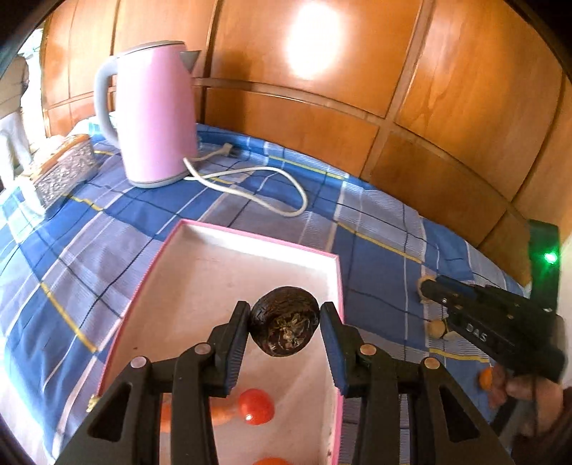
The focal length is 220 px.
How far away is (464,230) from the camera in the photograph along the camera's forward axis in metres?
0.408

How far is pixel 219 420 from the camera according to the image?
12.3 cm

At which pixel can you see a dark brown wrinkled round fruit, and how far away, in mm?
(284, 323), 108 mm

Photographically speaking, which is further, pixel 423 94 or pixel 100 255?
pixel 423 94

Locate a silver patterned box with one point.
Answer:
[64,172]

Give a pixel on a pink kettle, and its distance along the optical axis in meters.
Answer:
[154, 114], 0.233 meters

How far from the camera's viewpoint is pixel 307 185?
0.385 m

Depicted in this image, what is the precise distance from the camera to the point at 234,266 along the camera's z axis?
0.241 metres

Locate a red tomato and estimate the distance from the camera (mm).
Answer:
(255, 406), 132 mm

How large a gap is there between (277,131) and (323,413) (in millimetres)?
464

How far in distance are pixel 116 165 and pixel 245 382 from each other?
0.480 m

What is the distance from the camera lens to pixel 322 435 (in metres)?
0.137

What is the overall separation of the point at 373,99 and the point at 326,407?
1.494 ft

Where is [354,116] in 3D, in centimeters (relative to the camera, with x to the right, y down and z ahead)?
(13.3, -24.9, 34.4)

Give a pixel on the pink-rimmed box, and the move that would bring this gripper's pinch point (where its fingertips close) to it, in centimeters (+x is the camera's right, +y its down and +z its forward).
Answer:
[257,237], offset (-2.9, -4.7, 11.1)

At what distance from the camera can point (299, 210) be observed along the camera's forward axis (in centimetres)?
32.9

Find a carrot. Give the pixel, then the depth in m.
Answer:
[218, 413], 0.126 m

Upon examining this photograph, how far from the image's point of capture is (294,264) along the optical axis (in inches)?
10.05

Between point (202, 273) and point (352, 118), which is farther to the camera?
point (352, 118)

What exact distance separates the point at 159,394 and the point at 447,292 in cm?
22.6

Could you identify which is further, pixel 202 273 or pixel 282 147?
pixel 282 147

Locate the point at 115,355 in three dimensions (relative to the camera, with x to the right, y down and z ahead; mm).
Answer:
(-140, 89, 126)

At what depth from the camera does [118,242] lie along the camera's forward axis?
0.751 feet
